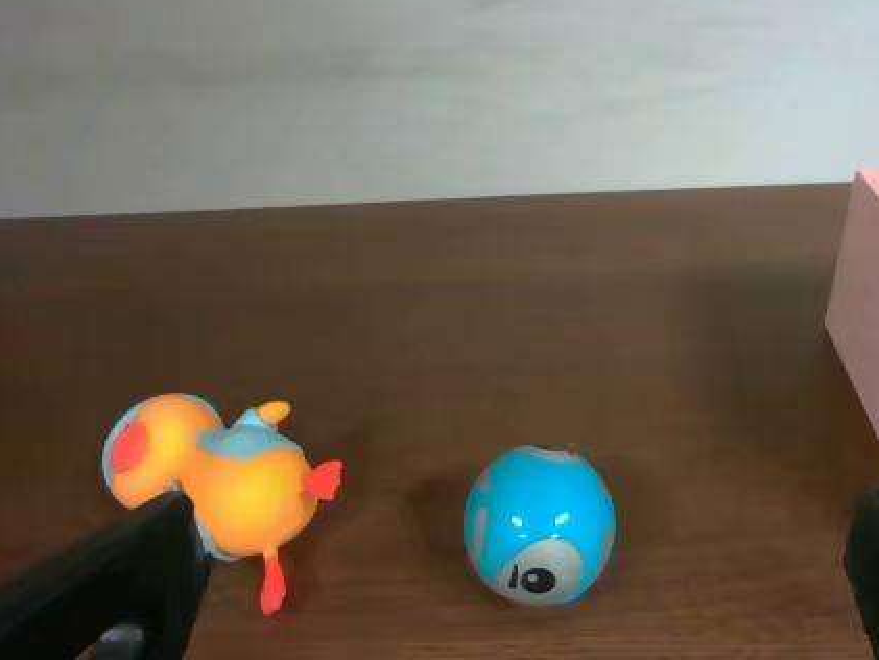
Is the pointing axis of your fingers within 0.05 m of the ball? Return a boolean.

false

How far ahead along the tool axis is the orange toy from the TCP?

0.141 m

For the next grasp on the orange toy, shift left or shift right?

left

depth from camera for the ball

0.244 m

